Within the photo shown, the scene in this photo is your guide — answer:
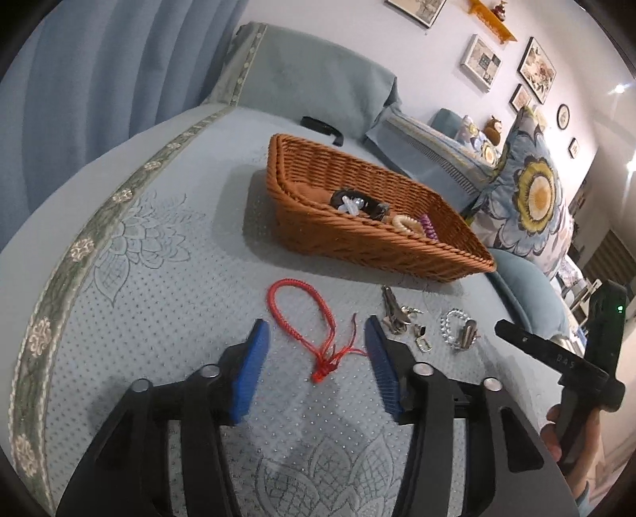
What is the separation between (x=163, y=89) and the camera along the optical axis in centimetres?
46.9

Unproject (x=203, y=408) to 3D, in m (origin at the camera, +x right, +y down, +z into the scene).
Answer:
(-0.033, 0.042, 0.056)

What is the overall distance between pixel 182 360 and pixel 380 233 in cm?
15.8

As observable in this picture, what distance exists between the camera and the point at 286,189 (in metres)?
0.17

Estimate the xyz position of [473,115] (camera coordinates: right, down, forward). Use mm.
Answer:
(1057, -997, 1180)

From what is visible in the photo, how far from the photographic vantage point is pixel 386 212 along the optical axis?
0.759 ft

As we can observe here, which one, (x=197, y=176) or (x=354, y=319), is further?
(x=197, y=176)

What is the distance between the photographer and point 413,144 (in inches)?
30.25

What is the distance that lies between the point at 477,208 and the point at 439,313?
1.211 feet

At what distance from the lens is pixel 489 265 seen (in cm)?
24.4

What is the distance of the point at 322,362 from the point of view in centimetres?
14.4

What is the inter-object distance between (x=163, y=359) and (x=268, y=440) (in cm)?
7.3

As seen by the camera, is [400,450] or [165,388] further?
[400,450]

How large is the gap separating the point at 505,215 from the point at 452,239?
0.780 feet

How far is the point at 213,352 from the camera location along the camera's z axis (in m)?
0.13

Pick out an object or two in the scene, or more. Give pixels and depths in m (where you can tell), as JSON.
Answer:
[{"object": "black hair clip", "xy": [358, 203]}, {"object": "crystal bead bracelet", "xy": [451, 330]}, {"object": "ring", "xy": [420, 330]}, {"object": "cream coil tie", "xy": [406, 224]}, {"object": "red cord bracelet", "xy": [306, 318]}, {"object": "grey-green pillow", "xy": [318, 80], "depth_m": 0.870}]

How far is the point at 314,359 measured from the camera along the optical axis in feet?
0.49

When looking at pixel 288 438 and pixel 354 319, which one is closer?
pixel 288 438
